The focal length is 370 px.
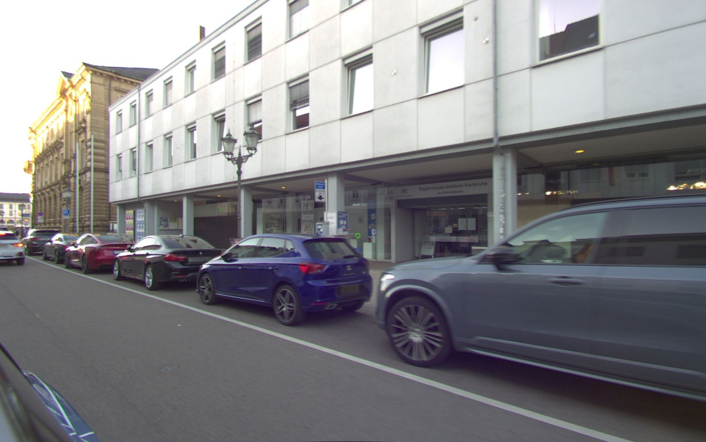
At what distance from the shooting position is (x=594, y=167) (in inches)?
438

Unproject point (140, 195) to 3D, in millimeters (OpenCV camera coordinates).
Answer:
(-14917, -1714, 26413)

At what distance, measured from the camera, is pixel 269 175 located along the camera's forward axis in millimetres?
15998

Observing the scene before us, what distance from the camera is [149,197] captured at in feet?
83.9

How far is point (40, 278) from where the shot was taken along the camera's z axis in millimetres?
12028

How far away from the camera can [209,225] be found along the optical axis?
25858mm

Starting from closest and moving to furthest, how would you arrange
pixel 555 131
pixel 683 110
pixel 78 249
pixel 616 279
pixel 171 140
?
pixel 616 279 < pixel 683 110 < pixel 555 131 < pixel 78 249 < pixel 171 140

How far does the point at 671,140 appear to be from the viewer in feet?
28.9

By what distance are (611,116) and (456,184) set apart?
5.67 m

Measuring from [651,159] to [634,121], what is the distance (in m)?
3.43

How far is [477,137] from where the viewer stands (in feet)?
32.1

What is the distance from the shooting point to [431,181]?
1520 cm

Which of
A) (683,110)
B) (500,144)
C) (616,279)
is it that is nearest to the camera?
(616,279)

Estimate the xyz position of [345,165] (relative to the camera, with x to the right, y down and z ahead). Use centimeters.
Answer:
(-7, -186, 1313)

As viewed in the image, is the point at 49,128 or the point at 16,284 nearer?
the point at 16,284

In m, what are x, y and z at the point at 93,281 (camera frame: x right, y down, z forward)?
(-7.78, 1.83, 11.23)

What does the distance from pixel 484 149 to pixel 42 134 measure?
223 feet

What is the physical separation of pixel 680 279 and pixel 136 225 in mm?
32892

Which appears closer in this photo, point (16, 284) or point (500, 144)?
point (500, 144)

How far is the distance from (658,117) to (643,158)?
139 inches

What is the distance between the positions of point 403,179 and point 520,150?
226 inches

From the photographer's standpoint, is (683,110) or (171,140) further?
(171,140)

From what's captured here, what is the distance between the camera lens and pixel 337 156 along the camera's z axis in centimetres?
1323
